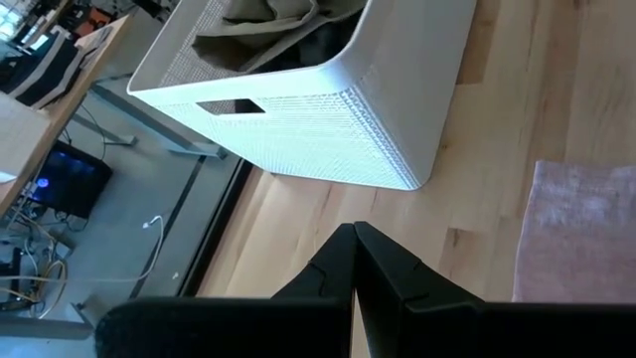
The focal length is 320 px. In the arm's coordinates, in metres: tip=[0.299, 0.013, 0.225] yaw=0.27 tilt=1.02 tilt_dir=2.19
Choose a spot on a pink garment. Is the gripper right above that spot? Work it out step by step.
Pink garment: pixel (586, 229)
Spot straight below the gripper: (465, 331)
Gap right in the picture ≈ 0.113 m
Gap up in the picture ≈ 0.068 m
Picture right, in the arm's axes = (cos(yaw), sin(yaw)) = (cos(0.27), sin(0.27)) = (0.964, 0.267)
Picture up, in the arm's axes = (-sin(yaw), cos(yaw)) = (-0.267, 0.964)
Move = gap right × picture right + gap up × picture up = 0.113 × (0.964, 0.267) + 0.068 × (-0.267, 0.964) = (0.091, 0.096) m
Goal = tip + move = (0.299, 0.013) + (0.091, 0.096) = (0.390, 0.109) m
Distance to move = √(0.091² + 0.096²) = 0.132 m
Lined up (within 0.02 m)? 0.132 ≥ 0.02, so no
